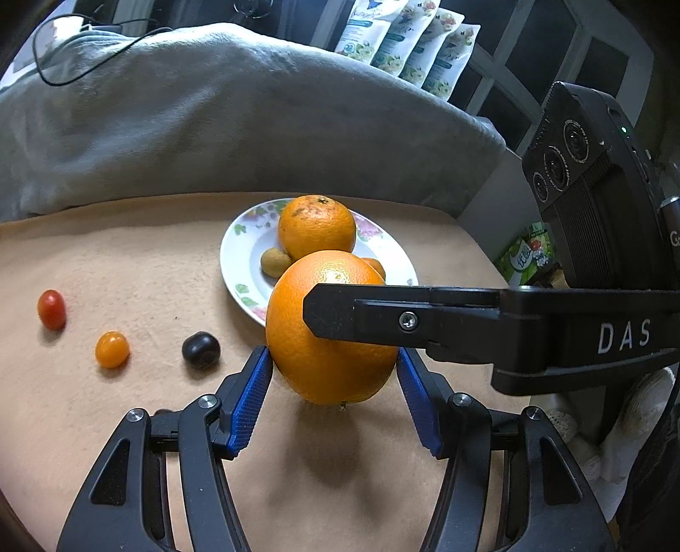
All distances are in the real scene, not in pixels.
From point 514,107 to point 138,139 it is 71.3 inches.
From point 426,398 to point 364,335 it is 1.2 inches.
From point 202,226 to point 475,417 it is 10.4 inches.
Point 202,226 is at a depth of 9.3 inches.
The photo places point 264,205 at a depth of 9.7 inches.
